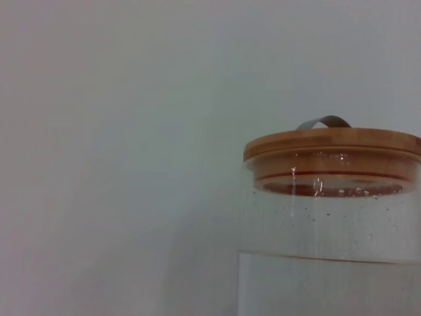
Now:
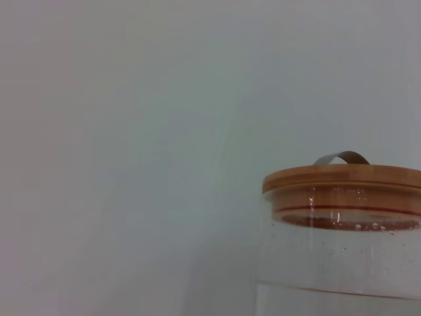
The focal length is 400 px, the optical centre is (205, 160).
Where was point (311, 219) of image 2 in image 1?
[293, 186]
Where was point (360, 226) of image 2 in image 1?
[343, 191]
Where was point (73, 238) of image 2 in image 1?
[49, 213]
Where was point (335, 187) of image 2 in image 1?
[317, 153]
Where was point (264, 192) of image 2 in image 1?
[245, 160]
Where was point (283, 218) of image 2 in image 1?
[264, 186]
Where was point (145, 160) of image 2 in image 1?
[122, 131]
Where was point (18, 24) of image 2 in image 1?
out of view
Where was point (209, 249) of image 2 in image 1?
[191, 220]
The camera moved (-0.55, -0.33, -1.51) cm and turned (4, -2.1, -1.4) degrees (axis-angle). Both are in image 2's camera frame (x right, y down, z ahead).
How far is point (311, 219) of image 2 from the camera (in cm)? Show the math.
Same point in image 1: (293, 186)
Lens distortion: small
Corrected for the turn = (293, 186) rotated by (-4, 2.1, 1.4) degrees = (308, 217)
Parallax in x = 308 - 311 = -3 px, too small to triangulate
Estimated depth: about 31.0 cm
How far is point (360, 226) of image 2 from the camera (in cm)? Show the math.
Same point in image 1: (343, 191)
Lens distortion: small
Corrected for the turn = (343, 191) rotated by (-4, 2.1, 1.4) degrees = (360, 224)
Parallax in y = 224 - 226 = -2 px, too small to triangulate
Estimated depth: about 29.8 cm
